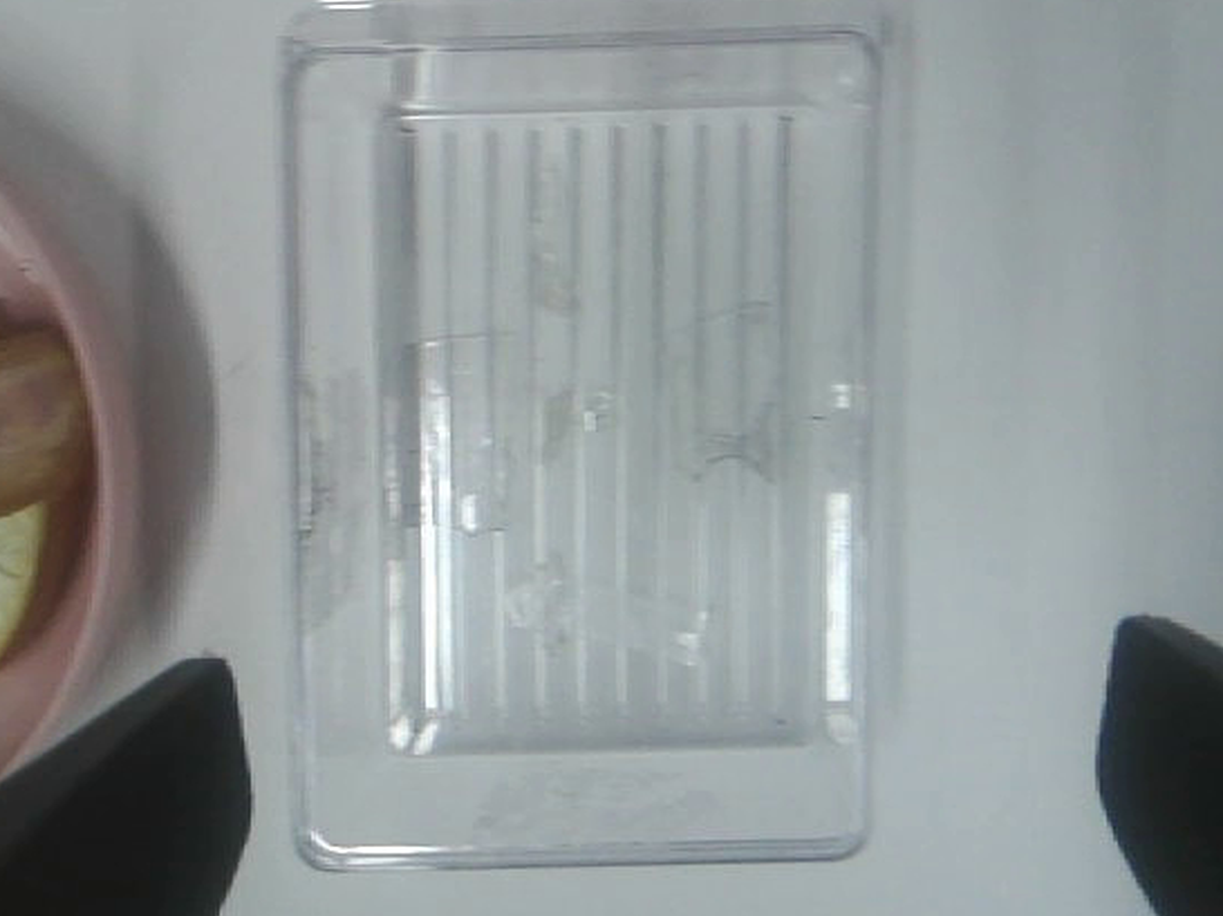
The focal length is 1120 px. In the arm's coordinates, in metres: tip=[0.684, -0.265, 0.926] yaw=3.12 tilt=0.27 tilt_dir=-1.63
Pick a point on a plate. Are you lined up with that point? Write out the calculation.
Plate: at (3, 272)
Going straight down, the gripper lands at: (630, 481)
Gap right in the image: about -0.159 m
Gap up in the image: about 0.054 m
Image right, in the arm's axes = (cos(yaw), sin(yaw)) = (cos(3.12), sin(3.12)) = (-1.000, 0.022)
Image up, in the arm's axes = (-sin(yaw), cos(yaw)) = (-0.022, -1.000)
Move = gap right * image right + gap up * image up = -0.159 * (-1.000, 0.022) + 0.054 * (-0.022, -1.000) = (0.158, -0.057) m
New position = tip + move = (0.684, -0.265) + (0.158, -0.057) = (0.842, -0.322) m
Distance to move = sqrt(0.158^2 + (-0.057)^2) = 0.168 m
Lined up (within 0.02 m)? 0.168 >= 0.02, so no
